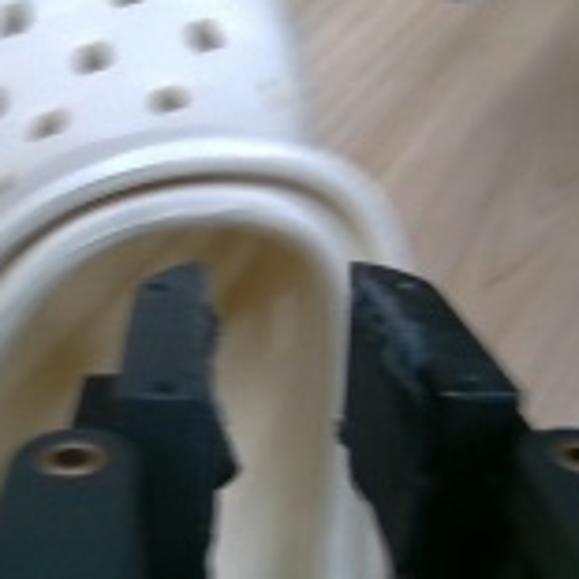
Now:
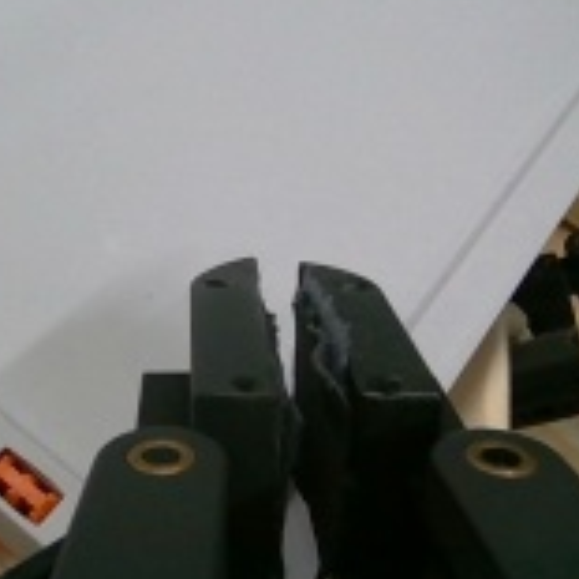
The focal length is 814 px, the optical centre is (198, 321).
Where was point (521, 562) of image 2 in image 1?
on the gripper
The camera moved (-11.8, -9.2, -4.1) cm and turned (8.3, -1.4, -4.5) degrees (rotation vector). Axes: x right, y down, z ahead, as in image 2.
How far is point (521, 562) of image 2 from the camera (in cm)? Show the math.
In image 1: it moves with the camera, so can't triangulate
Depth ≈ 6.1 cm
